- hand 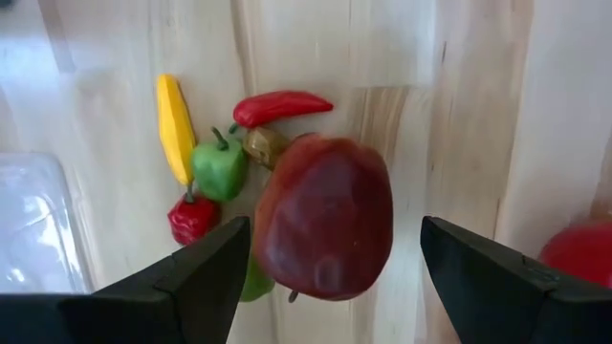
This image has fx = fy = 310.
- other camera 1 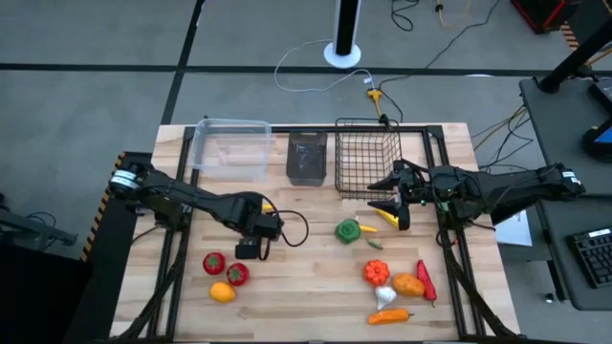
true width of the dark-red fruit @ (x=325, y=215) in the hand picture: 6.2 centimeters
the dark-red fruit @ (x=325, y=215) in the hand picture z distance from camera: 12.7 centimeters
